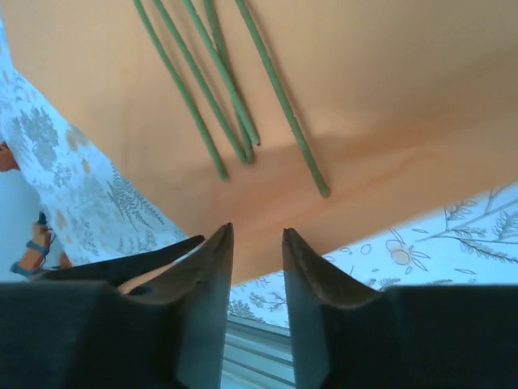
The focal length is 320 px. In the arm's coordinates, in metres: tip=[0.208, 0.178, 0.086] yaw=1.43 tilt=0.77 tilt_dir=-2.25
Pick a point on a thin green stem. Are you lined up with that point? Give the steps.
Thin green stem: at (188, 99)
Going straight down, the gripper lands at: (333, 180)
Error right in the image ≈ -0.124 m
Error up in the image ≈ 0.035 m
Image right, in the arm's axes = (cos(yaw), sin(yaw)) = (cos(1.43), sin(1.43)) = (0.140, 0.990)
Image up, in the arm's axes = (-sin(yaw), cos(yaw)) = (-0.990, 0.140)
Move = error right * image right + error up * image up = -0.124 * (0.140, 0.990) + 0.035 * (-0.990, 0.140) = (-0.052, -0.118) m
Goal = tip + move = (0.208, 0.178) + (-0.052, -0.118) = (0.156, 0.060) m
Distance to move = sqrt((-0.052)^2 + (-0.118)^2) = 0.129 m
Lined up (within 0.02 m)? 0.129 >= 0.02, so no
